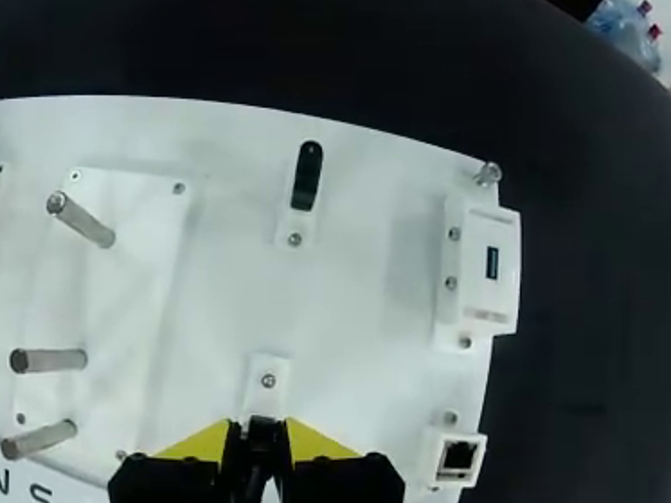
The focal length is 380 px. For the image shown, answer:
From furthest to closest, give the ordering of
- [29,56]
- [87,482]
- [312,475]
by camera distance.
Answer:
[29,56], [87,482], [312,475]

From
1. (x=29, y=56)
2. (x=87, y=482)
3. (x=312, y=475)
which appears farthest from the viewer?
(x=29, y=56)

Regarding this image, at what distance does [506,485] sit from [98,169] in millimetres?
232

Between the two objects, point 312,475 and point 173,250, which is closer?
point 312,475

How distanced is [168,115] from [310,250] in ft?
0.293

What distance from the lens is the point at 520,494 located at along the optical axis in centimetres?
13.9

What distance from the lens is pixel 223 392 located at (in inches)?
5.04

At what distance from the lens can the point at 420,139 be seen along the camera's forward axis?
6.85 inches

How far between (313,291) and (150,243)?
0.066 metres

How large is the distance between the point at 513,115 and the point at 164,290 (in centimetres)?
19.9

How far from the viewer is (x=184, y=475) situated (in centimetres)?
6.6

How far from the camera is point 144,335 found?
0.126 meters

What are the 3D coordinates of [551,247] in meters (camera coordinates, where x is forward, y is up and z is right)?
(0.172, 0.005, 0.111)

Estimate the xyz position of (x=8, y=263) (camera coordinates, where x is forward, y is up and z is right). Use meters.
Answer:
(0.124, -0.001, -0.144)

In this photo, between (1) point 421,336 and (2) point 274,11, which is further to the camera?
(2) point 274,11

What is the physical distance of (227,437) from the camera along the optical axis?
0.087 m

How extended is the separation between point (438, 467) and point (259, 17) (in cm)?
23.2

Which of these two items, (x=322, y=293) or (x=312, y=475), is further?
(x=322, y=293)

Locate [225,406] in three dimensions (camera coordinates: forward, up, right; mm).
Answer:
(127, -57, -39)

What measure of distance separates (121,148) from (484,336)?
0.574 ft

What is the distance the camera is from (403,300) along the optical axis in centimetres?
14.7

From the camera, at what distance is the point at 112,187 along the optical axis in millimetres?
136

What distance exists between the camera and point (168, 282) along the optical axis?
132mm
